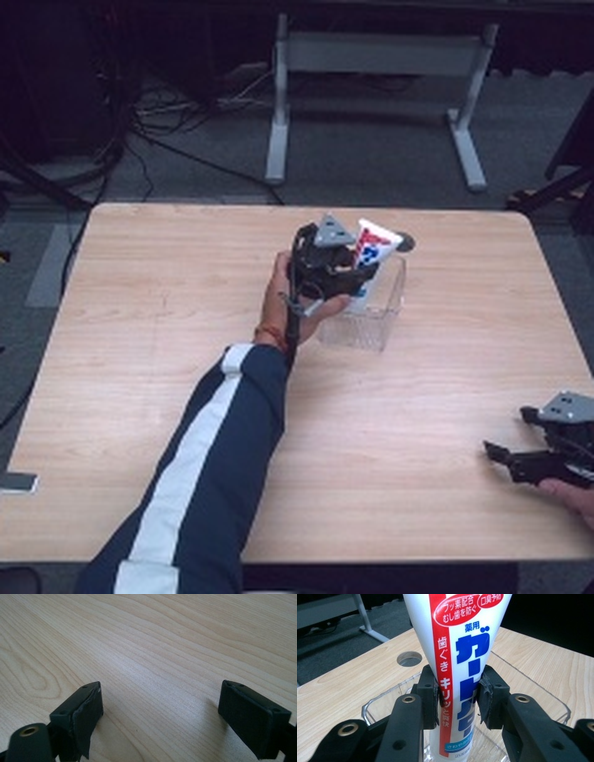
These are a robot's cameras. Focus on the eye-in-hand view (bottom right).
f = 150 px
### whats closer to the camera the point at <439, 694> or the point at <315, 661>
point at <439, 694>

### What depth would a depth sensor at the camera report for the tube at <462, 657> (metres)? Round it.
0.08

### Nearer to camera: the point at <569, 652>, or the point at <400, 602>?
point at <569, 652>

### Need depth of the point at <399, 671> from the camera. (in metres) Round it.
0.28

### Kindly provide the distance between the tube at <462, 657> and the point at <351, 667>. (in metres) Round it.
0.27

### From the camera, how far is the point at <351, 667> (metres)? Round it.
0.28

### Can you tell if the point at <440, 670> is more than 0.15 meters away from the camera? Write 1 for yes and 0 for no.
0

